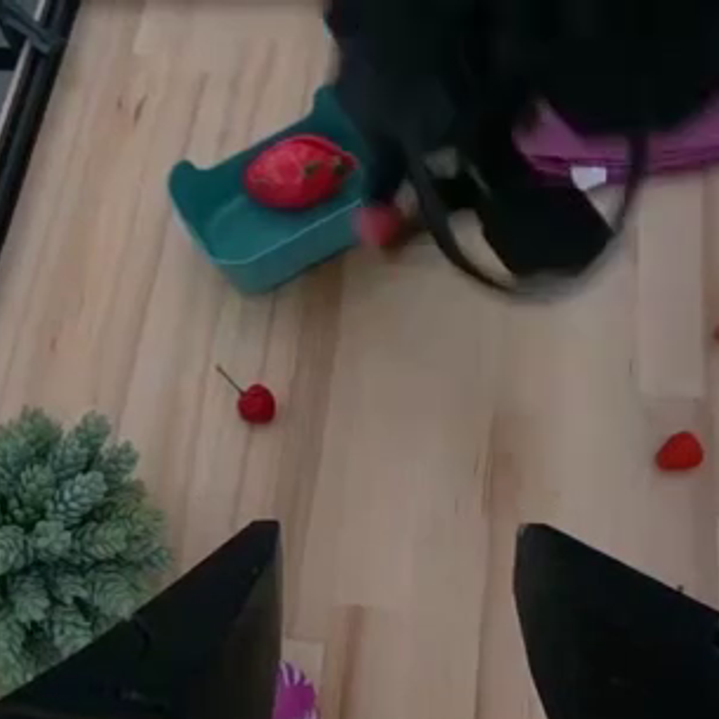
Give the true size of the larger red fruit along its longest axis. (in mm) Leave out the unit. 74
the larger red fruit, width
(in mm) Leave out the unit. 52
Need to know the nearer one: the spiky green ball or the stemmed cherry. spiky green ball
